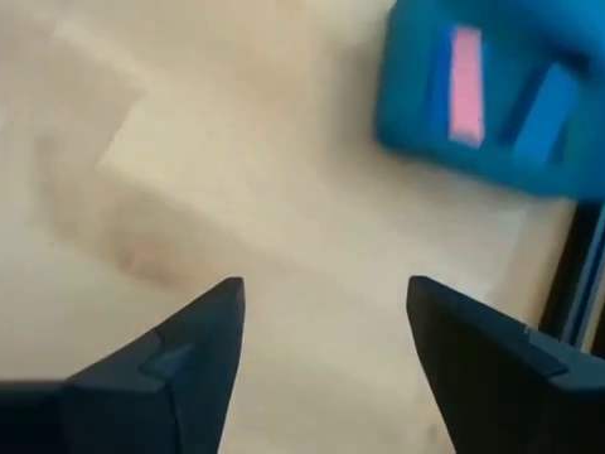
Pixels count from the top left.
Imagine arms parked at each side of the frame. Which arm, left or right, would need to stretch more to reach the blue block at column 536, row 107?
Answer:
left
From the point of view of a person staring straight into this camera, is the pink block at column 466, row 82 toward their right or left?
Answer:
left
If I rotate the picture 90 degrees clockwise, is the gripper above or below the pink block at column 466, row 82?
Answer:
above
